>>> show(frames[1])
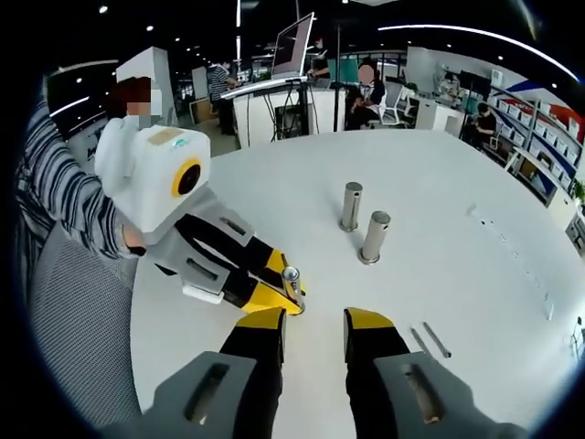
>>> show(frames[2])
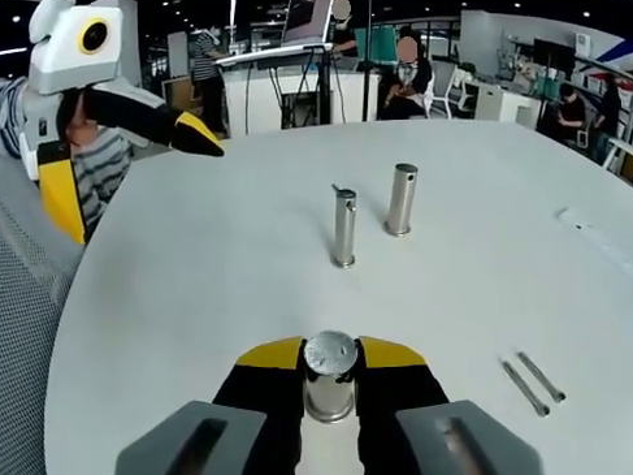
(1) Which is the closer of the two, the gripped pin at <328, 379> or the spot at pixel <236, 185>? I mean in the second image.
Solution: The gripped pin at <328, 379> is closer to the camera.
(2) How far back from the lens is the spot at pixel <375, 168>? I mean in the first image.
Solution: 37.7 centimeters or so.
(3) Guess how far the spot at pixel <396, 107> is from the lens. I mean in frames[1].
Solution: Estimated at 187.1 centimeters.
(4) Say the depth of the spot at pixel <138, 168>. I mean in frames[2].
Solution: Roughly 40.1 centimeters.
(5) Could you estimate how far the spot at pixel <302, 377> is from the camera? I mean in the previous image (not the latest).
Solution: Maybe 12.7 centimeters.
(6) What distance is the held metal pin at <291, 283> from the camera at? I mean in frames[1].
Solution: It's roughly 13.3 centimeters from the lens.
